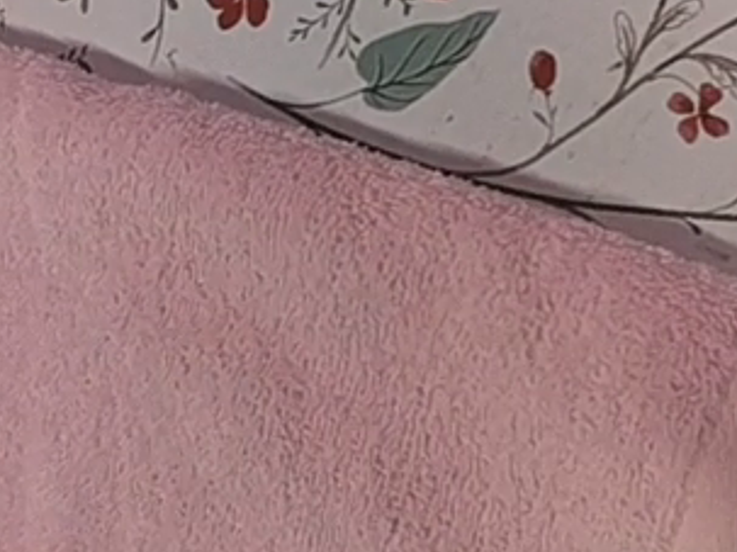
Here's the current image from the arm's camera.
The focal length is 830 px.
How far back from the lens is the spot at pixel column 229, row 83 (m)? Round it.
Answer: 0.19 meters
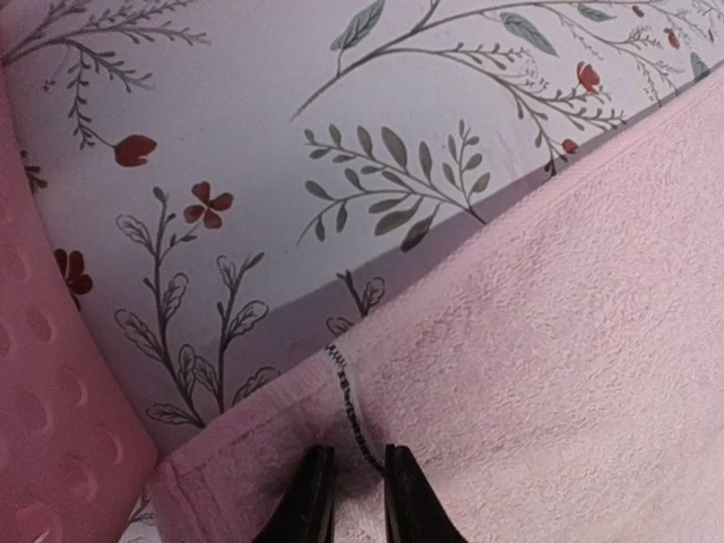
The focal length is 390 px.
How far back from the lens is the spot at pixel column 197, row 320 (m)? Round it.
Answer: 0.09 meters
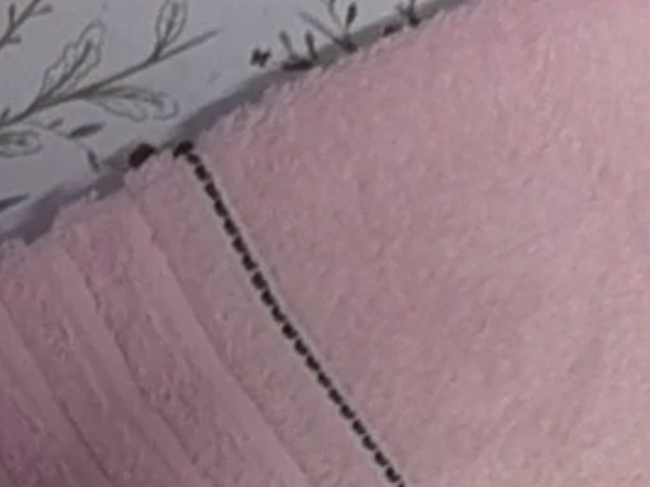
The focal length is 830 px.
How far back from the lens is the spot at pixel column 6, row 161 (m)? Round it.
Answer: 0.15 meters
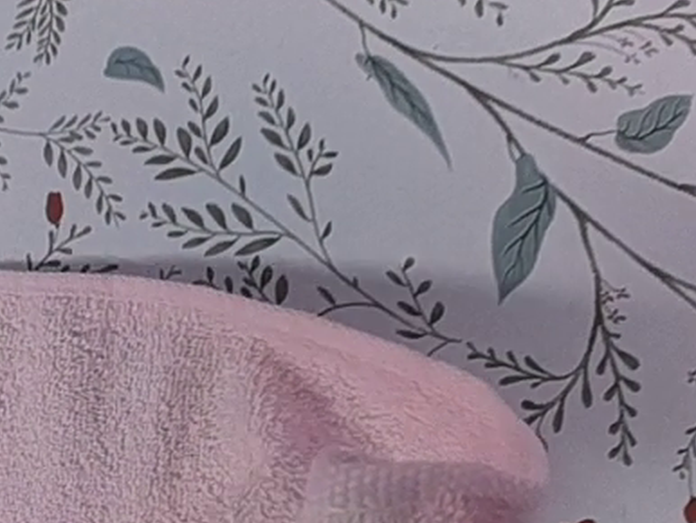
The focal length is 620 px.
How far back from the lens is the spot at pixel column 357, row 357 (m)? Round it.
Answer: 0.15 meters
